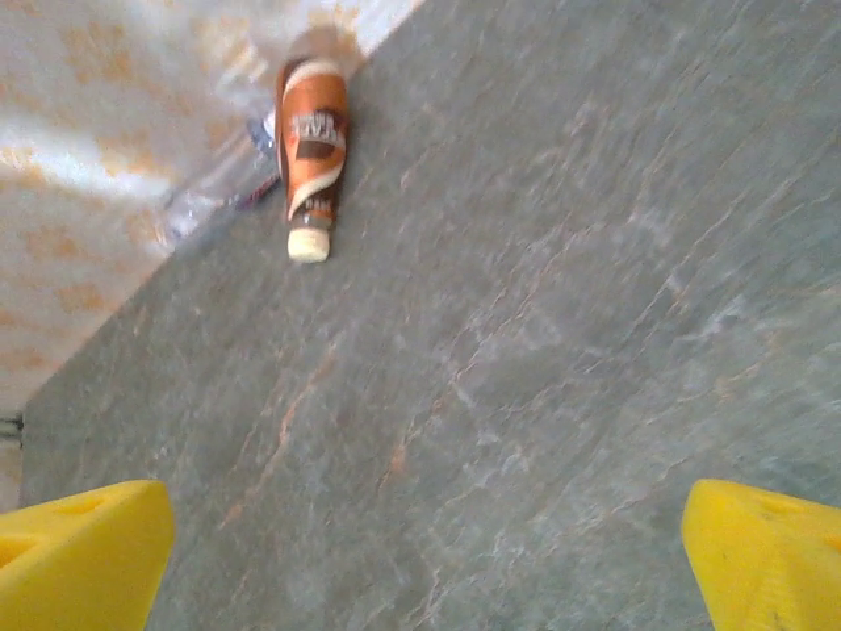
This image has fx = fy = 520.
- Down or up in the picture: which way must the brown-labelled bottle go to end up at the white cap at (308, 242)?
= down
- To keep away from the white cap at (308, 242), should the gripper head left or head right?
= right
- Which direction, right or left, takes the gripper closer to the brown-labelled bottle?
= left
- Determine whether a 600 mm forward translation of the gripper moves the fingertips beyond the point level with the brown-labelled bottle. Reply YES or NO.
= YES
